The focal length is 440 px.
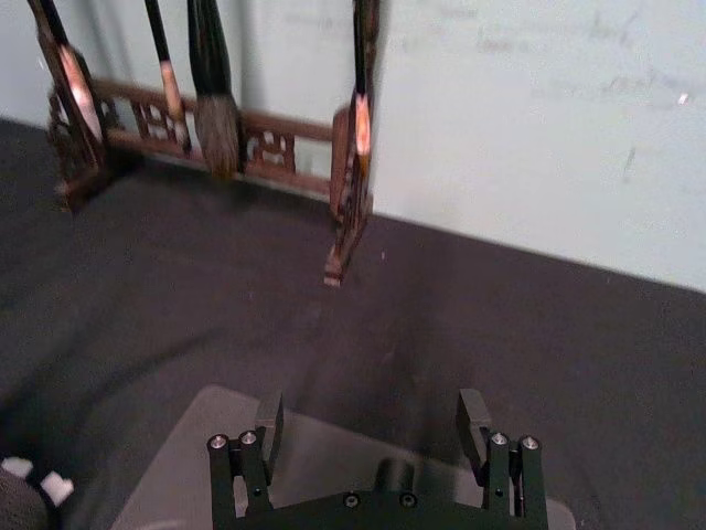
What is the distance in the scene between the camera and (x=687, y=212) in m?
0.314

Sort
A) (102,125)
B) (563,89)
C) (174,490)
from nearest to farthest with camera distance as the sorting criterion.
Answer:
(174,490) < (563,89) < (102,125)

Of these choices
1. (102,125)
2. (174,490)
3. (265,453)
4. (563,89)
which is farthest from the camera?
(102,125)

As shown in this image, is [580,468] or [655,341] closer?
[580,468]

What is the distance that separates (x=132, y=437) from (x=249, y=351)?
86 mm

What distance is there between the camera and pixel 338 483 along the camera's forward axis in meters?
0.241

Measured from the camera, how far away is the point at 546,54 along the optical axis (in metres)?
0.278

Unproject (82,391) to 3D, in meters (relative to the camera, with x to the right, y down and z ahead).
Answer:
(-0.171, 0.080, 0.274)

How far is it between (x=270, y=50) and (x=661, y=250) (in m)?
0.345

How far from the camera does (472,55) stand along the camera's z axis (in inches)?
11.52

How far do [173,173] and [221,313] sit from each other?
192 mm

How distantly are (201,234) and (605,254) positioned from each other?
1.126 feet

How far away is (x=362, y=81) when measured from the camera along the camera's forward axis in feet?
0.873

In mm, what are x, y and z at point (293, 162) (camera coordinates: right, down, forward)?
(-45, -81, 343)

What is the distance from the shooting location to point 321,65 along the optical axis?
0.334m

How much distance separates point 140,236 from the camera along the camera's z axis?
0.374 metres

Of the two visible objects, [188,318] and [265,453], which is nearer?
[265,453]

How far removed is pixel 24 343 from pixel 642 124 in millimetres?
444

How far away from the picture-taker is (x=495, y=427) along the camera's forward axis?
269 millimetres

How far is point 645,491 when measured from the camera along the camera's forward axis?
0.809ft

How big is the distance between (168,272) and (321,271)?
12.3 cm

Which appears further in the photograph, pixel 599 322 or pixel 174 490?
pixel 599 322

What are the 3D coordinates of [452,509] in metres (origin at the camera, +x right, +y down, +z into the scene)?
(0.026, 0.062, 0.109)
